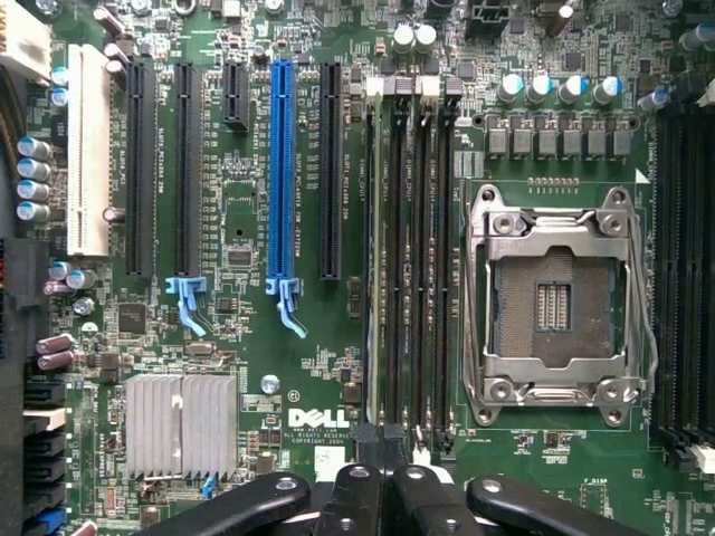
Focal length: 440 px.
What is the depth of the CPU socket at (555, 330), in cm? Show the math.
True size ~ 8.5 cm
Edges: (555, 405), (557, 208)
Size in pixels = sqrt((557 - 555)**2 + (405 - 208)**2) = 197 px
Depth = focal length * true size / size in pixels = 440 * 8.5 / 197 = 19.0 cm
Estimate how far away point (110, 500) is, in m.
0.197
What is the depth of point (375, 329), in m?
0.190
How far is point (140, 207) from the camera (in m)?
0.186
